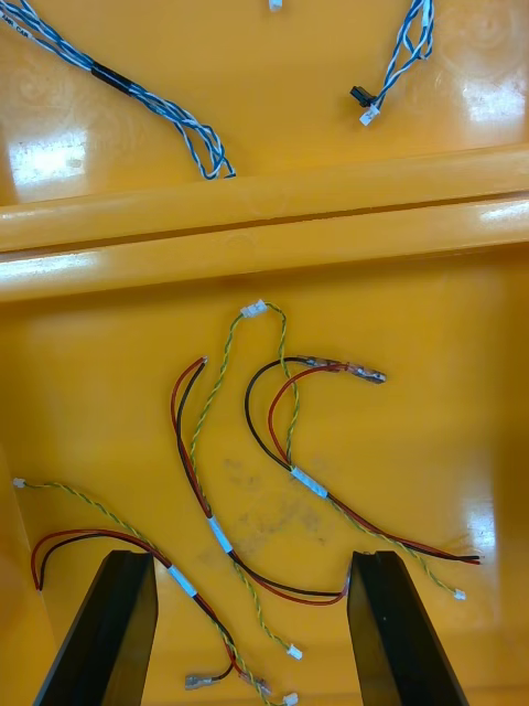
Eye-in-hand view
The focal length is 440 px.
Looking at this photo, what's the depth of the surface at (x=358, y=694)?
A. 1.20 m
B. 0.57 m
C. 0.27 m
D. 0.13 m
C
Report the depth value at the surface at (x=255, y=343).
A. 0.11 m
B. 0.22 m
B
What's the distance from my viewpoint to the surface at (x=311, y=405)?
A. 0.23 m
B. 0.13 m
A
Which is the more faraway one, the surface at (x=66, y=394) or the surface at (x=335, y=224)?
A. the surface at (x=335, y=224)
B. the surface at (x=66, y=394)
B
